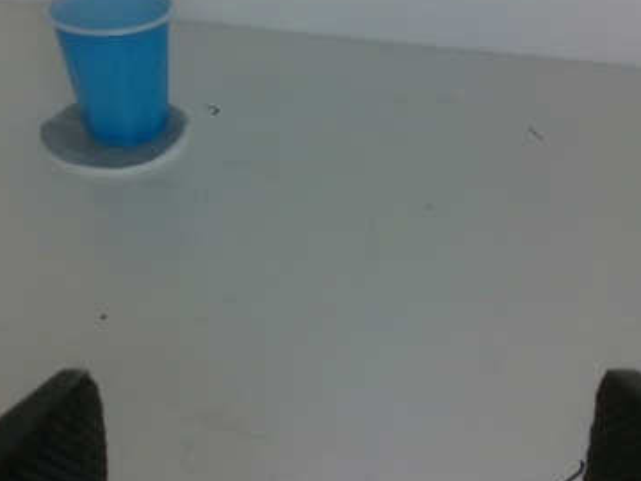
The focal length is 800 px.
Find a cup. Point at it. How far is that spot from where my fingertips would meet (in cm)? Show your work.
Where the fingertips would meet: pixel (352, 423), depth: about 11.9 cm
Cup: pixel (107, 20), depth: about 47.1 cm
Ahead = object depth - fingertip depth = 47.1 - 11.9 = 35.2 cm
Right of the fingertips: about -12.3 cm
Down from the fingertips: about -14.1 cm
Total distance = sqrt(ahead^2 + right^2 + down^2) = sqrt(35.2^2 + (-12.3)^2 + (-14.1)^2) = 39.9 cm
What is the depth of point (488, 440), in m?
0.317
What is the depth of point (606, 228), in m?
0.439
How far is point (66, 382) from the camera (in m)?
0.108
